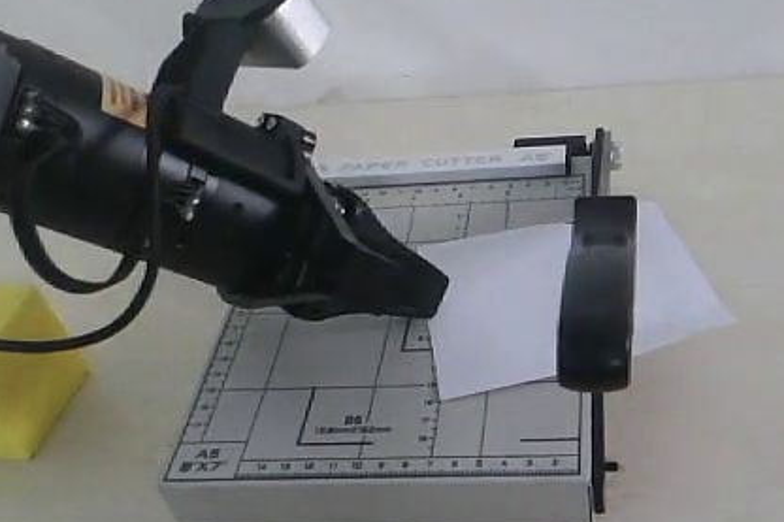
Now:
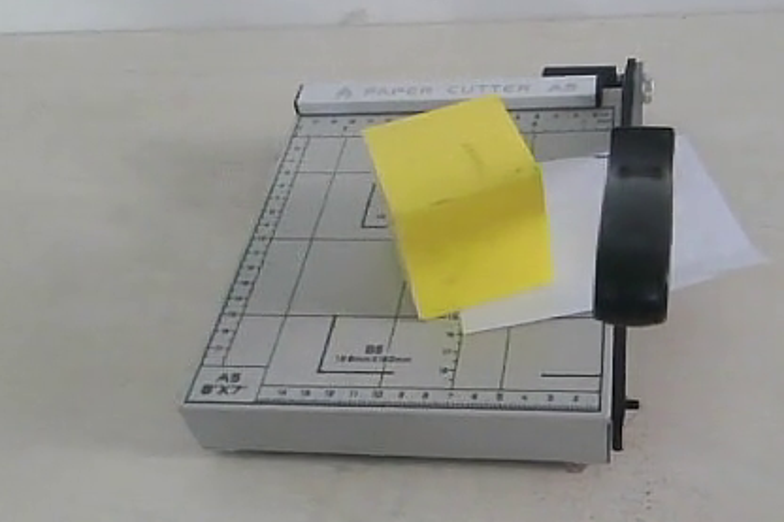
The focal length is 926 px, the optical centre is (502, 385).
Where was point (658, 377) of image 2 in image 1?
[637, 438]
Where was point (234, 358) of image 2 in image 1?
[213, 434]
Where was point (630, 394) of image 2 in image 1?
[609, 456]
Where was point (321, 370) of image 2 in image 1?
[300, 442]
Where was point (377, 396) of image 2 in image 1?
[357, 467]
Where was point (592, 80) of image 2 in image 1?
[562, 149]
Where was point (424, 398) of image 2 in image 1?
[404, 467]
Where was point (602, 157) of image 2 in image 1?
[570, 224]
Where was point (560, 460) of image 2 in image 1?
out of view
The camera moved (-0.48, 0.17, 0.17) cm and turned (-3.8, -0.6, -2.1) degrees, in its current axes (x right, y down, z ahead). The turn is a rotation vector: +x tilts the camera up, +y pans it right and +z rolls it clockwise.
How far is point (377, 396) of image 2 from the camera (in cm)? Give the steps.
Same point in image 1: (357, 467)
Lens distortion: small
With the camera's turn undone = (357, 467) rotated by (3.8, 0.6, 2.1) degrees = (366, 400)
Shift in x = 366 − 377 = -11 px
Pixels from centre = 366 − 502 = -136 px
Depth = (focal length × move right − pixels from centre × move ahead) / shift = (926 × (-0.48) − (-136) × 0.17) / (-11) = (-444.48 − (-23.12)) / (-11) = -421.36 / (-11) = 38.3 cm
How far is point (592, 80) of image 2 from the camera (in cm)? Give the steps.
Same point in image 1: (562, 149)
Lens distortion: small
With the camera's turn undone = (562, 149) rotated by (3.8, 0.6, 2.1) degrees = (583, 85)
Shift in x = 583 − 592 = -9 px, too small to triangulate
Estimated depth ≈ 48.8 cm
